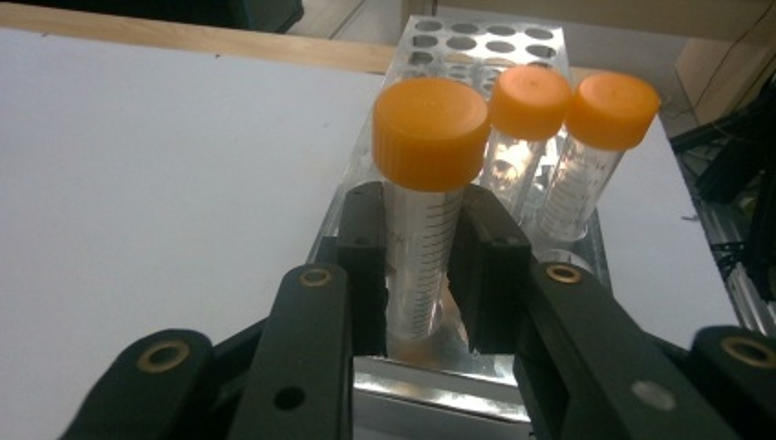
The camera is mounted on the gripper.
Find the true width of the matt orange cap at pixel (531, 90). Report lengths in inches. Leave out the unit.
0.8

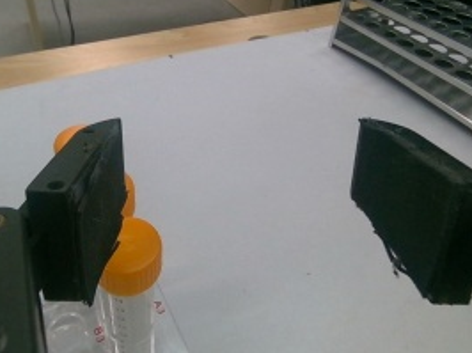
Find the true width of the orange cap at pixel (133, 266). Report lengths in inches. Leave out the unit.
0.5

